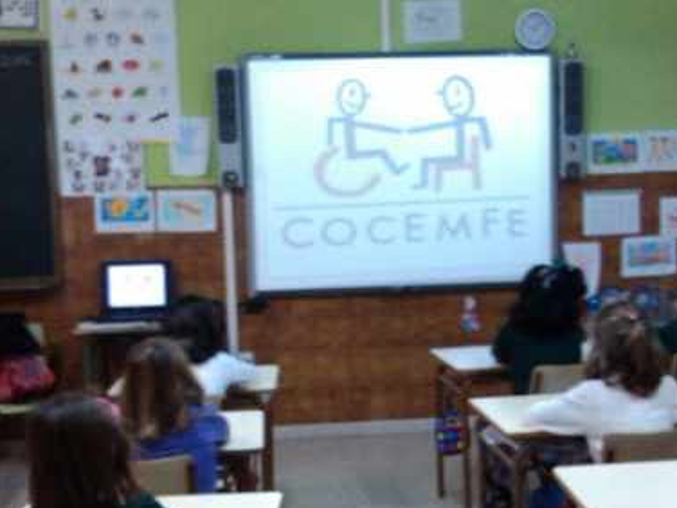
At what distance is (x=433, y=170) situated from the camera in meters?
5.76

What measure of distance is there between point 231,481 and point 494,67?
10.6 ft

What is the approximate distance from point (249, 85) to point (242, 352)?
1455 mm

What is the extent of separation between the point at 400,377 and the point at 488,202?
3.63 ft

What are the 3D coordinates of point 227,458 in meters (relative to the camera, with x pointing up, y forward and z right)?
(-0.64, 3.22, -0.34)

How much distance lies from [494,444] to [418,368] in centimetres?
238

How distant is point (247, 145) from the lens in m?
5.64

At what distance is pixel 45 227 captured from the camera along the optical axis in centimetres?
564

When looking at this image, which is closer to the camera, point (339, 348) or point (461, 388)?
point (461, 388)

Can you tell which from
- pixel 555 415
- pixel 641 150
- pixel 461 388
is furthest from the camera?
pixel 641 150

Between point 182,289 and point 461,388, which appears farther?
point 182,289

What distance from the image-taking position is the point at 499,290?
5.84m

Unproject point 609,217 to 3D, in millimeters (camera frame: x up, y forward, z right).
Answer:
(213, 5883, 1556)

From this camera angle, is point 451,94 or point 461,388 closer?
point 461,388

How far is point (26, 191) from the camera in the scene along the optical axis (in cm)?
561

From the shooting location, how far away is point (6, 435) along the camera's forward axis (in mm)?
5728

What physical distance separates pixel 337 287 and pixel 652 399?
2.94m

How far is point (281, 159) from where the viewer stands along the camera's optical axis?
5.68 metres

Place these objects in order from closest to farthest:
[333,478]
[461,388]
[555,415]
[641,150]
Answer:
[555,415]
[461,388]
[333,478]
[641,150]

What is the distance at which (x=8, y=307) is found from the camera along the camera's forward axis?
5.70m

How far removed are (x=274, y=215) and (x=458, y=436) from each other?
1.80 meters

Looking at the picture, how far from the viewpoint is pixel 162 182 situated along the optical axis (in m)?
5.70

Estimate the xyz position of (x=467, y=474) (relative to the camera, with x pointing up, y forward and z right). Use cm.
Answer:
(-89, 413, 52)
